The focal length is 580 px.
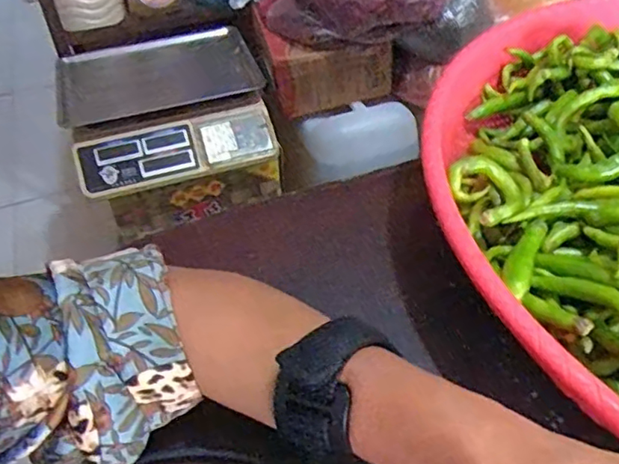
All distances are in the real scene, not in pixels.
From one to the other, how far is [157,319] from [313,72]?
2.711ft

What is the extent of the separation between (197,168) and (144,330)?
69.0cm

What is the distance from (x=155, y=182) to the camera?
0.928m

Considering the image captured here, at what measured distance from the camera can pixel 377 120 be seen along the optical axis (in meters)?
1.055

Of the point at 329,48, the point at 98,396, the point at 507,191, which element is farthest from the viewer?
the point at 329,48

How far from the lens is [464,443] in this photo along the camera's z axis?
0.596 feet

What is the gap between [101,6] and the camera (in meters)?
1.102

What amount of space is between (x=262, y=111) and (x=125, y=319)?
2.514 ft

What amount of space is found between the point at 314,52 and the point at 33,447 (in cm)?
84.2

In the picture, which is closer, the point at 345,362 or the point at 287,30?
the point at 345,362

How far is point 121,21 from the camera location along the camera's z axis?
1.143 metres

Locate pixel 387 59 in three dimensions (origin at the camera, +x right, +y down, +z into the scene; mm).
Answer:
(138, -304, 1031)

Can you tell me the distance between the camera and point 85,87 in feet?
3.494

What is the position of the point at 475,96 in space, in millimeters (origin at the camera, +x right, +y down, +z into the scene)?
(135, -111, 478)

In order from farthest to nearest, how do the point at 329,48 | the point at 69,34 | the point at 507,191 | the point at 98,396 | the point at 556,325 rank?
the point at 69,34 > the point at 329,48 > the point at 507,191 > the point at 556,325 > the point at 98,396

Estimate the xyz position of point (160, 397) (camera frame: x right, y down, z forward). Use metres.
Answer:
(-0.069, 0.077, 0.272)

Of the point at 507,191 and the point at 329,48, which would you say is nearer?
the point at 507,191

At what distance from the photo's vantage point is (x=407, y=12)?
36.40 inches

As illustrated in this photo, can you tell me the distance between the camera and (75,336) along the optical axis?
0.826 ft

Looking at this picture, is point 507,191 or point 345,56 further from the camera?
point 345,56

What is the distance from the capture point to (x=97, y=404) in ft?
0.827

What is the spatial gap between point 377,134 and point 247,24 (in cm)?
33.4

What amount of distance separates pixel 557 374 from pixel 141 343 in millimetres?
187
